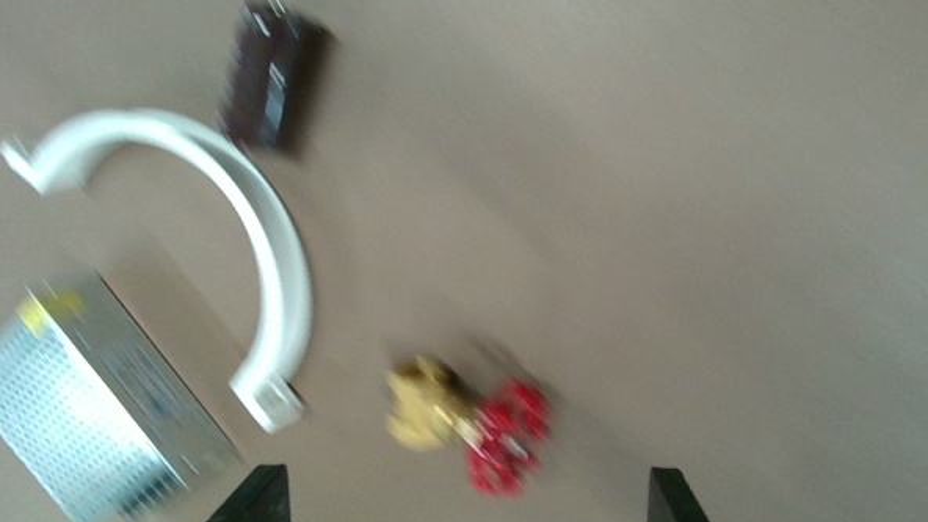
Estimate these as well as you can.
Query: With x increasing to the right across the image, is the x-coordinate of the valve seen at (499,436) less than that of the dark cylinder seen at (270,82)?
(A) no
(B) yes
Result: A
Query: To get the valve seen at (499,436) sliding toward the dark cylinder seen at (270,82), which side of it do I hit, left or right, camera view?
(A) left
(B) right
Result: B
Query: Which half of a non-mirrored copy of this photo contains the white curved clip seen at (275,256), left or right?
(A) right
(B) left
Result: B
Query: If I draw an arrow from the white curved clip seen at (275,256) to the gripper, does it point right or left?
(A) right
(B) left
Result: A
